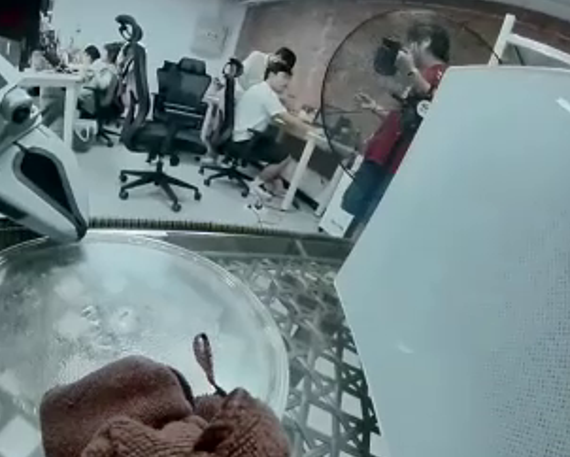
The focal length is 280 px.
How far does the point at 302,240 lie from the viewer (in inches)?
18.53

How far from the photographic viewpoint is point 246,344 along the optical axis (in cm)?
21.8

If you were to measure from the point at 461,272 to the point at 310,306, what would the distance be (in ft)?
0.608

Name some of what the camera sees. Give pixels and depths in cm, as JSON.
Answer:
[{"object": "plate", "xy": [53, 335], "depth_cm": 15.4}]

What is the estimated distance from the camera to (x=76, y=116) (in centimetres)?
259.0

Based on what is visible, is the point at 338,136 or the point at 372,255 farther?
the point at 338,136

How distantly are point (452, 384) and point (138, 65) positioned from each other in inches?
86.21

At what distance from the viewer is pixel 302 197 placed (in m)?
3.500

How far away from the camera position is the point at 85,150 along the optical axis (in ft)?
8.352

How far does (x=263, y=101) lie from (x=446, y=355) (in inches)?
108.51

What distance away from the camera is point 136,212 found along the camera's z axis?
1744mm

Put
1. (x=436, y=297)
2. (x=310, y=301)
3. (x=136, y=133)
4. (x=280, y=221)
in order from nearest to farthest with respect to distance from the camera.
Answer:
(x=436, y=297) → (x=310, y=301) → (x=136, y=133) → (x=280, y=221)

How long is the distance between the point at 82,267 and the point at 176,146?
5.949 ft

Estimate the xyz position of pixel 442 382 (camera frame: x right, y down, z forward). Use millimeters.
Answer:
(99, 82, 151)

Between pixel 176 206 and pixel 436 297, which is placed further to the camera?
pixel 176 206

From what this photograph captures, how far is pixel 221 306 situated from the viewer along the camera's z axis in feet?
0.805

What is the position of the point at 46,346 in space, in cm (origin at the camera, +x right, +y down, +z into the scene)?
(-16.8, 7.5, 14.2)

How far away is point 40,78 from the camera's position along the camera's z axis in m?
1.350
